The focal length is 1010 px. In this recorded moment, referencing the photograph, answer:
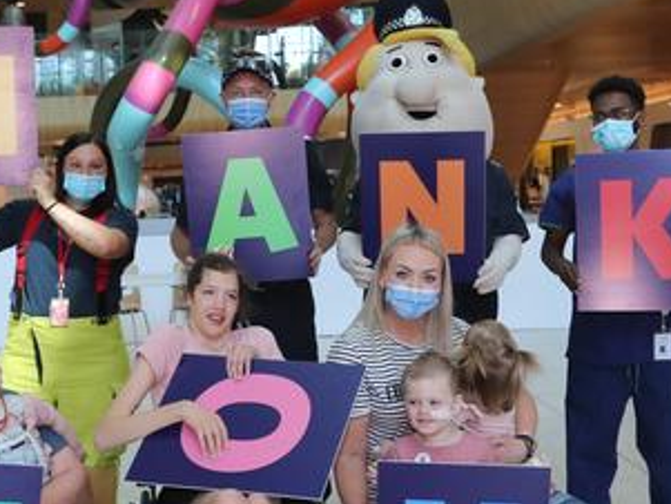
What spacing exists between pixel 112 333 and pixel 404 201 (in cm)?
88

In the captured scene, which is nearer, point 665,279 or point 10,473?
point 10,473

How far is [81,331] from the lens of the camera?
8.81 ft

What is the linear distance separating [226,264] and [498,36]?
26.5 feet

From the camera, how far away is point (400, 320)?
241 cm

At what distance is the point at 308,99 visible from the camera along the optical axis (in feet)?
21.2

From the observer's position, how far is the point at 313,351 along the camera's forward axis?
123 inches

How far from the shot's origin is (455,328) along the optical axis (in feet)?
8.09

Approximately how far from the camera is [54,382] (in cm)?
266

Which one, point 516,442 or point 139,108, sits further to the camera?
point 139,108

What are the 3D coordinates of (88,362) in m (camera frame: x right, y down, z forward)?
(-0.68, 0.30, 2.70)

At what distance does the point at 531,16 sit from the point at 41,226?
6.81 metres

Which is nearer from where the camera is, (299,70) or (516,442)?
(516,442)

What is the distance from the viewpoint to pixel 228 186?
2.70 m

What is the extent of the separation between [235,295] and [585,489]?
1.34 meters

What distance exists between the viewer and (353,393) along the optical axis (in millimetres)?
2094

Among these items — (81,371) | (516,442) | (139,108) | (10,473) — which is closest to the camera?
(10,473)

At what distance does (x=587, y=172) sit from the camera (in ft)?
9.29

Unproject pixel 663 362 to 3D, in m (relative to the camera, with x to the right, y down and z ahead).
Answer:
(0.91, 0.31, 2.93)

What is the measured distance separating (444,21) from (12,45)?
1.46m

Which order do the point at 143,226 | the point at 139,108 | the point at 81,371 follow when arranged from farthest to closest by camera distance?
1. the point at 143,226
2. the point at 139,108
3. the point at 81,371

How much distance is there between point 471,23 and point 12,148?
8844mm

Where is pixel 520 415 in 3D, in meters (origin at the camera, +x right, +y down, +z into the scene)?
(0.43, 0.38, 2.38)
